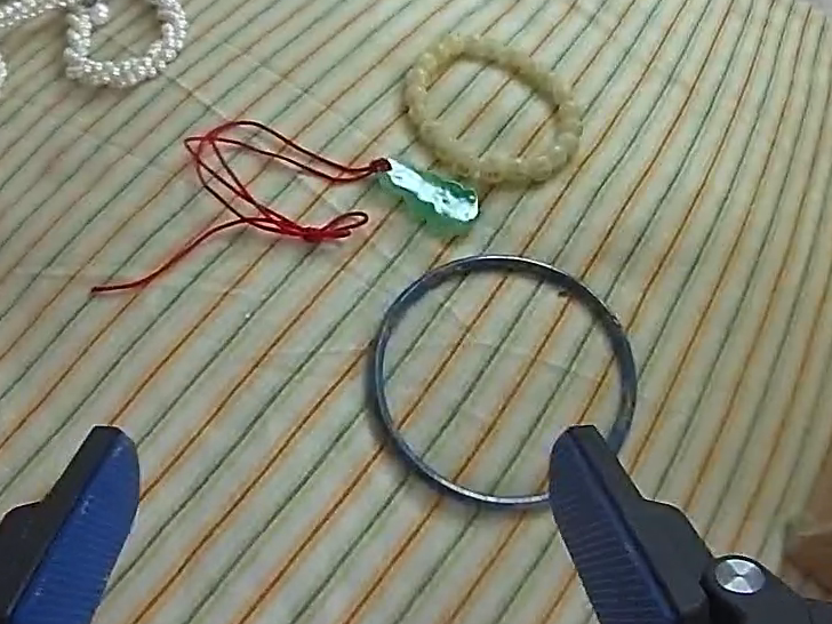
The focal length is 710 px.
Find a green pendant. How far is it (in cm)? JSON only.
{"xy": [445, 206], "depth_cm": 19.6}
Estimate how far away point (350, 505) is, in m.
0.156
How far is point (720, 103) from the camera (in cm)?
23.0
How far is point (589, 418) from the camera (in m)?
0.168
